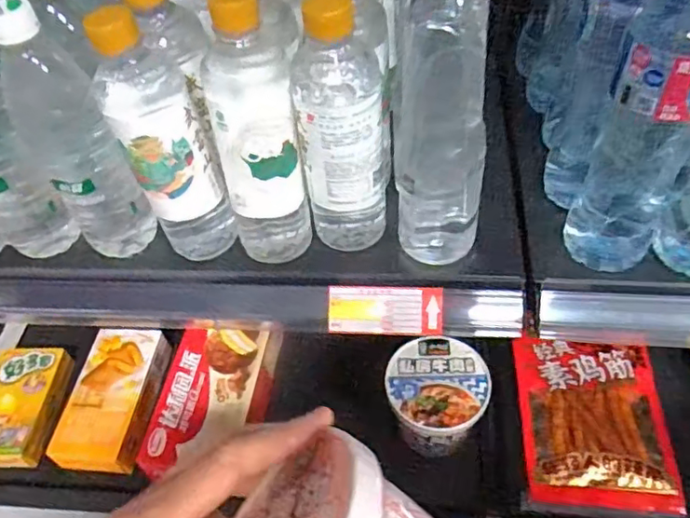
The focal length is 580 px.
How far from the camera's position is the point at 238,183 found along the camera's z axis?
0.434 metres

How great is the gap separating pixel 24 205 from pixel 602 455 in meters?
0.630

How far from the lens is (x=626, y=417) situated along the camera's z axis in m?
0.670

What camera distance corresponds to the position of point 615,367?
0.711 m

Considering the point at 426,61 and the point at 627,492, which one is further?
the point at 627,492

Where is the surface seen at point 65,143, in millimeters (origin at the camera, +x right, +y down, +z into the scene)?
(-208, -86, 434)

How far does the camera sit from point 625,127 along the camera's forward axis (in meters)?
0.384

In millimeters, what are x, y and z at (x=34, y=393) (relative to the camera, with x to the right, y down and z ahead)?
(-397, 172, 747)

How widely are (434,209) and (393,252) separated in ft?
0.235

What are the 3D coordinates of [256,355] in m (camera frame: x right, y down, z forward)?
(-0.110, 0.120, 0.724)

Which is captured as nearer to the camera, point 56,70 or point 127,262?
point 56,70

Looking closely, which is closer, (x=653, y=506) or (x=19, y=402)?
(x=653, y=506)

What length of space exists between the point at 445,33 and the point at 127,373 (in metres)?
0.585

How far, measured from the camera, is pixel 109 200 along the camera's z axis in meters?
0.461

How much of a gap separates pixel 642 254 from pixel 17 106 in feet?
1.559

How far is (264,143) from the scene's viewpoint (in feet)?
1.338

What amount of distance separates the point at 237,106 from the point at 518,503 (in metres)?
0.524

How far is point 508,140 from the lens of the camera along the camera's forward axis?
1.478 ft

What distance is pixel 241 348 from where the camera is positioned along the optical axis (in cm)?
72.8

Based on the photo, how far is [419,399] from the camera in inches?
24.81

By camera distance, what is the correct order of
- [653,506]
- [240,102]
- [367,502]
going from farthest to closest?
[653,506], [240,102], [367,502]

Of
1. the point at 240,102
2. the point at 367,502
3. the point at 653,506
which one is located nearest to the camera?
the point at 367,502

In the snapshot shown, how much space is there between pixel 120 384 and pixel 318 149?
46.6 cm
